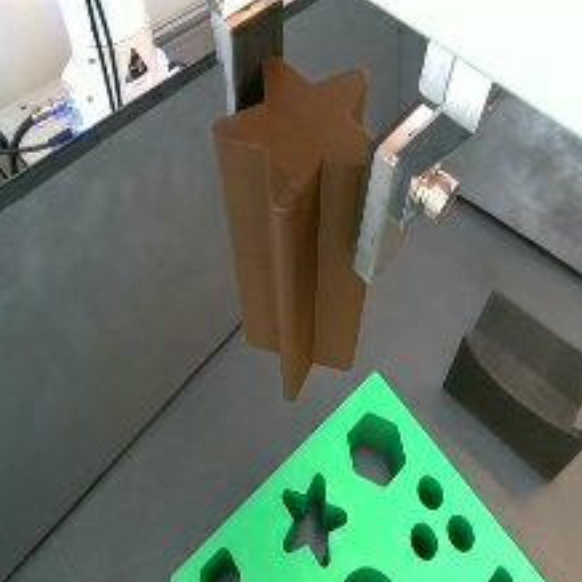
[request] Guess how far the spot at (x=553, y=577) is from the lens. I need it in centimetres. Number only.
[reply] 38
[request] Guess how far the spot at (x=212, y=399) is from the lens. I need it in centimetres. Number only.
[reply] 46
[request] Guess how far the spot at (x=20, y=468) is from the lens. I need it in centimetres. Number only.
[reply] 37
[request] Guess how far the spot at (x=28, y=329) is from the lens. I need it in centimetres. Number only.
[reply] 37
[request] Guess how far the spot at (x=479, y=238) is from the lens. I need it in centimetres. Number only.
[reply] 58
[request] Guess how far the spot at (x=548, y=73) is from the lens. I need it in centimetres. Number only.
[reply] 6
